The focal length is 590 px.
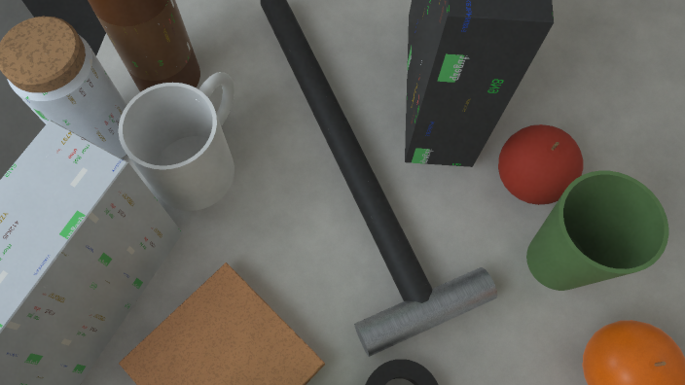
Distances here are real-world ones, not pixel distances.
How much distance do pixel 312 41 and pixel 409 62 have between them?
0.317ft

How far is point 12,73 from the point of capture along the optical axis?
0.39 meters

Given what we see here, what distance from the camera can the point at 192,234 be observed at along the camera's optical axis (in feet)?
1.63

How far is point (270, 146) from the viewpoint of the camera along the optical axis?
0.53 meters

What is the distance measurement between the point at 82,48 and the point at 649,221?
410 mm

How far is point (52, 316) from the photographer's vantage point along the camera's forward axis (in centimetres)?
36.3

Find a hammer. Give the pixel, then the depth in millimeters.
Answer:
(374, 206), 482 millimeters

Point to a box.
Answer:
(471,40)

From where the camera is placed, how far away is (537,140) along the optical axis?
1.538 ft

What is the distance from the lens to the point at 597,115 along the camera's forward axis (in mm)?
545

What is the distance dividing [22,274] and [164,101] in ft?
0.59

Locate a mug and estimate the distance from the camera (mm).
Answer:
[176, 137], 518 mm

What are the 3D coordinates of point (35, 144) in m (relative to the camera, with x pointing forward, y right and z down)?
(0.361, -0.189, -0.030)

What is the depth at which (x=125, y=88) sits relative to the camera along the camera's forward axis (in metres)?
0.55

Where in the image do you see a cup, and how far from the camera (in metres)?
(599, 230), 0.466 metres

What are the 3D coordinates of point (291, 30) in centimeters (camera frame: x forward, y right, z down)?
(54.2, -4.7, -14.9)

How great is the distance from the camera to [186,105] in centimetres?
47.3
